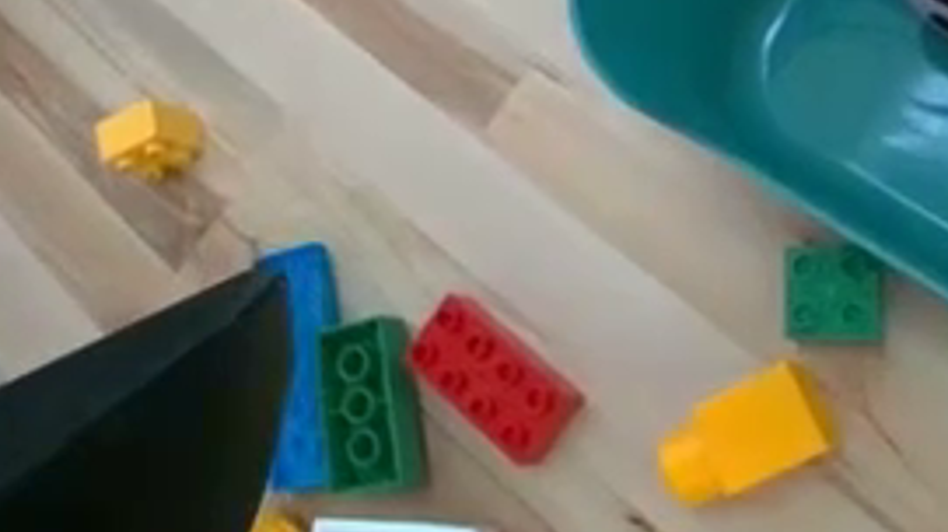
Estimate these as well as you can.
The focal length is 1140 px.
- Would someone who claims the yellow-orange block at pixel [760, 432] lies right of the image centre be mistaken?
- No
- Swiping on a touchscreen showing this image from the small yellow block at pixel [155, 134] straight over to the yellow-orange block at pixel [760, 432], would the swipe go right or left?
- Right
